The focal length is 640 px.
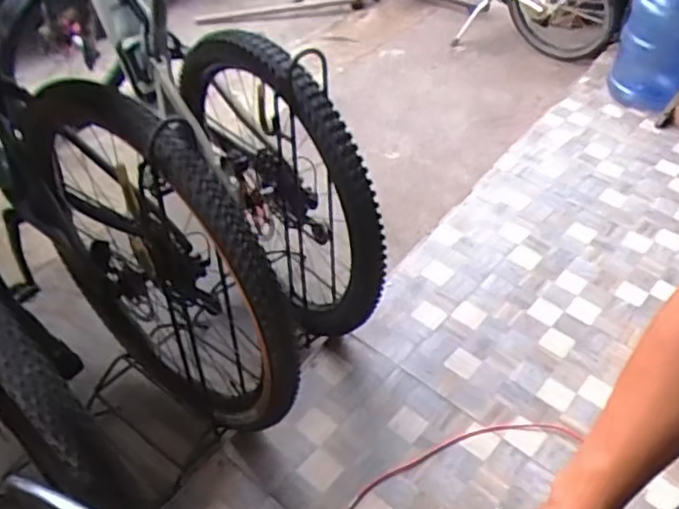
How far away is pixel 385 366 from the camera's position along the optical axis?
143.5cm

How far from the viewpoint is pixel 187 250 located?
1215 millimetres

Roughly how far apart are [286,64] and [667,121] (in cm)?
155.4

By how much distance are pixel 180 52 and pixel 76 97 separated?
0.631 metres

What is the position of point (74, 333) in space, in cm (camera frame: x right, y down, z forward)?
(-67.3, 20.2, 162.7)

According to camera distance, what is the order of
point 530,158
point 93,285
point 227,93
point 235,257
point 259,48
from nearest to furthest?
point 235,257 < point 259,48 < point 93,285 < point 227,93 < point 530,158

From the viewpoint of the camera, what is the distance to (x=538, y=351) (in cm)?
146.9

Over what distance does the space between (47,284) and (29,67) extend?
932mm

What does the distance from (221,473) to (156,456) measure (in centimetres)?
17.4

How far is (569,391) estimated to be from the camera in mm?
1390

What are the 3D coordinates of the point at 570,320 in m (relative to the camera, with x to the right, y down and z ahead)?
(0.555, 0.158, 1.545)

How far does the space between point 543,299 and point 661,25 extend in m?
1.109

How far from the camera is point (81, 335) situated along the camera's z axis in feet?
5.325

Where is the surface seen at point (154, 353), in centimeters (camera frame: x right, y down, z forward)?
(-42.4, 22.9, 147.5)

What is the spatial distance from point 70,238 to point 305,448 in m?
0.638

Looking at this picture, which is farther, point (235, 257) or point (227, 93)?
point (227, 93)

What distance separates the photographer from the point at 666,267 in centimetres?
167.1

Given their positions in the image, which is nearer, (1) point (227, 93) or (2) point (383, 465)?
(2) point (383, 465)

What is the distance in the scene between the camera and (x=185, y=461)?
52.23 inches

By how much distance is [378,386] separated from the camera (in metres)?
1.405

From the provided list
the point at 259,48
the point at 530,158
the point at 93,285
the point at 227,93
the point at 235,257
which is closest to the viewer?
the point at 235,257

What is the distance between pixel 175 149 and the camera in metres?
0.915
